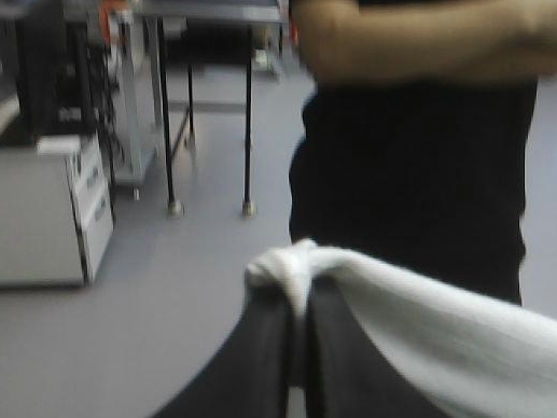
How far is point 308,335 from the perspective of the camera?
0.331 ft

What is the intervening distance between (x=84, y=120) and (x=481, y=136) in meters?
1.823

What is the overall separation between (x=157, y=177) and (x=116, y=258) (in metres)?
0.864

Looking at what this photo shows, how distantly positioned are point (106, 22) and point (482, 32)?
192.5cm

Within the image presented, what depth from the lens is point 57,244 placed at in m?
2.154

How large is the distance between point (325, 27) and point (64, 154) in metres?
1.540

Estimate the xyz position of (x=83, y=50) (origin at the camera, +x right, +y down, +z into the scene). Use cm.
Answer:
(-77.7, -63.7, 213.2)

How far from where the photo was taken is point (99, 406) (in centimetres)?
177.2

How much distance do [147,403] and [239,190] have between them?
1547 mm

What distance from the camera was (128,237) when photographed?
2659mm

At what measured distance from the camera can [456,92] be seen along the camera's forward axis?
703 mm

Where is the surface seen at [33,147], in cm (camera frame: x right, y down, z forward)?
(-88.3, -22.7, 196.2)

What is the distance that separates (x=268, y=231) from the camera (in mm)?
2750

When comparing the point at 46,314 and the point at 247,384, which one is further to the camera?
the point at 46,314

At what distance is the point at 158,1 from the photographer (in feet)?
7.642

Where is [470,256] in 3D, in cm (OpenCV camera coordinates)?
(29.3, 7.3, 81.3)

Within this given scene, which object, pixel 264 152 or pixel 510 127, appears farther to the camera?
pixel 264 152

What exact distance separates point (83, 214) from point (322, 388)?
2.225 m

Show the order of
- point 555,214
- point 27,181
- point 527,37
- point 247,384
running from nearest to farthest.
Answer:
point 247,384, point 527,37, point 27,181, point 555,214

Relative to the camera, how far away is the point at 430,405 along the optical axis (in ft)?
0.235

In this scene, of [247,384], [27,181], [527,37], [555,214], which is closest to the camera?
[247,384]

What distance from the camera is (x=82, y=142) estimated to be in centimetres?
210.1

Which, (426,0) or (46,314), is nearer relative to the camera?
(426,0)
